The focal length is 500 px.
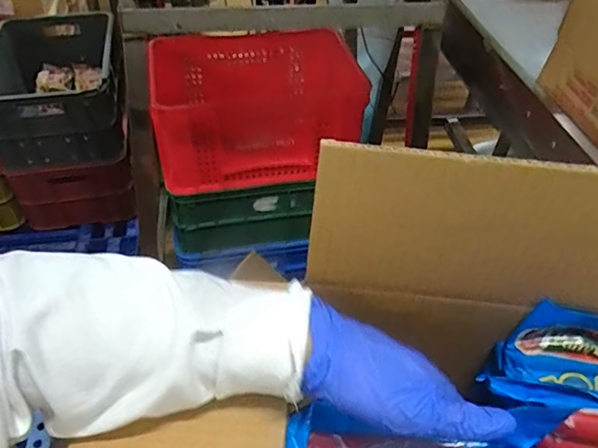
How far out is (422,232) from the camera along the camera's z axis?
0.338 m

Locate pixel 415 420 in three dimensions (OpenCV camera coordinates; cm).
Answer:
(6.2, 10.4, 26.8)

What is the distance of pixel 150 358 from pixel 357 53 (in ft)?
4.801

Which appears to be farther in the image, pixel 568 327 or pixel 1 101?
pixel 1 101

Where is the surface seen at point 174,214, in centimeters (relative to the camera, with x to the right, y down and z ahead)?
(-33.7, -2.5, 135.5)

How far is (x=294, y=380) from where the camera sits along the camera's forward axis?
260mm

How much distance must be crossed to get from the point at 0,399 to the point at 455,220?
276 mm

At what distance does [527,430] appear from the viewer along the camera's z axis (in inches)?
12.90

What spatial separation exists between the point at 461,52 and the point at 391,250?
90.0 centimetres

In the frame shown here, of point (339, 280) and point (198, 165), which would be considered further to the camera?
point (198, 165)

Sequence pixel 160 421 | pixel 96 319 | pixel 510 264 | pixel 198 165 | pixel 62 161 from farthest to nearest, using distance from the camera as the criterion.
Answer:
1. pixel 62 161
2. pixel 198 165
3. pixel 510 264
4. pixel 160 421
5. pixel 96 319

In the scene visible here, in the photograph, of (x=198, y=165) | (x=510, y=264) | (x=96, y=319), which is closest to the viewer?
(x=96, y=319)

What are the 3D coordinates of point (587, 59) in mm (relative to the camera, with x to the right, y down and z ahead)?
(463, -264, 822)

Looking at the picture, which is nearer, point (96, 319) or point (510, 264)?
point (96, 319)

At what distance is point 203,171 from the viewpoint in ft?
4.052

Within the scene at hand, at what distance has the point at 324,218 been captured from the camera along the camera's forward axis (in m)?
0.332

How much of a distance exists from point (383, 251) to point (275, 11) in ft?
1.855

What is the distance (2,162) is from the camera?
4.814ft

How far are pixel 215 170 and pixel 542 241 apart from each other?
99.2 cm

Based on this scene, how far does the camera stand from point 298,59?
148.1 centimetres

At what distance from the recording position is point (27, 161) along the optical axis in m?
1.475

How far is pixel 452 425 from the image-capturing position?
10.61 inches

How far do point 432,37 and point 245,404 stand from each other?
2.506ft
